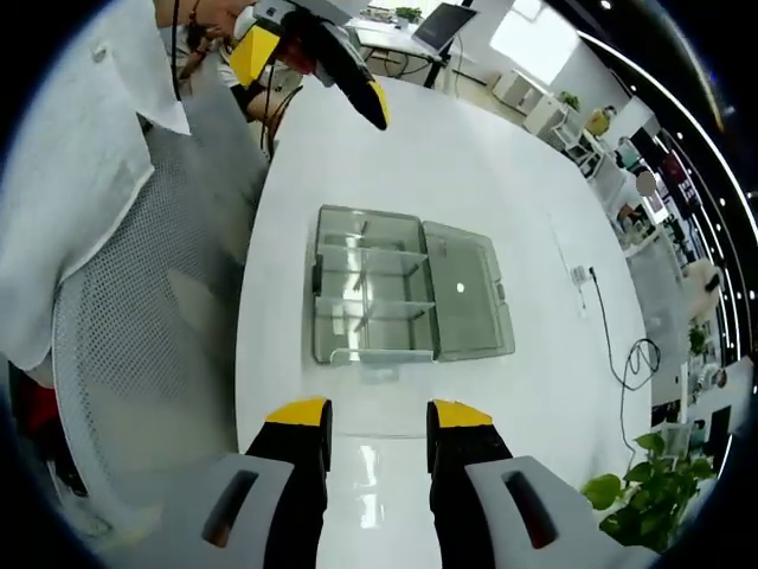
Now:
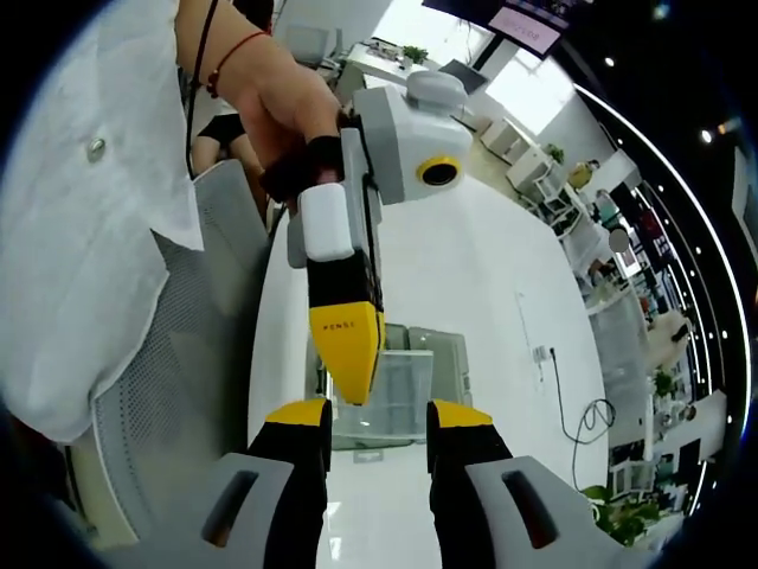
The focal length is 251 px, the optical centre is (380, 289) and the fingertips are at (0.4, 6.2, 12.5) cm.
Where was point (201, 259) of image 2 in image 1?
[190, 162]
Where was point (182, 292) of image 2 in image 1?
[171, 197]
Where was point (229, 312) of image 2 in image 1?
[227, 246]
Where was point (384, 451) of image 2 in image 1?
[399, 367]
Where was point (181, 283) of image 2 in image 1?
[168, 184]
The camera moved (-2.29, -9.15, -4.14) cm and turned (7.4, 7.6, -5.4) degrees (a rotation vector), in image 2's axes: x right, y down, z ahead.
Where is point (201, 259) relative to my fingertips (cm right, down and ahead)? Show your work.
Same point in image 1: (190, 162)
Lens distortion: too large to triangulate
Estimated depth ≈ 21.4 cm
Right of the camera ≈ -18.8 cm
Down from the camera ≈ -3.2 cm
From the fingertips = (right, down, depth) - fingertips = (-18.8, -3.2, 21.4) - (0.4, 6.2, 12.5) = (-19.2, -9.4, 8.9) cm
If I closed now, would that point be between the fingertips? no
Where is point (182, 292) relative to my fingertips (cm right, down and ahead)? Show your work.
Same point in image 1: (171, 197)
Lens distortion: too large to triangulate
Estimated depth ≈ 18.8 cm
Right of the camera ≈ -19.2 cm
Down from the camera ≈ 0.3 cm
From the fingertips = (right, down, depth) - fingertips = (-19.2, 0.3, 18.8) - (0.4, 6.2, 12.5) = (-19.6, -5.9, 6.3) cm
If I closed now, would that point be between the fingertips? no
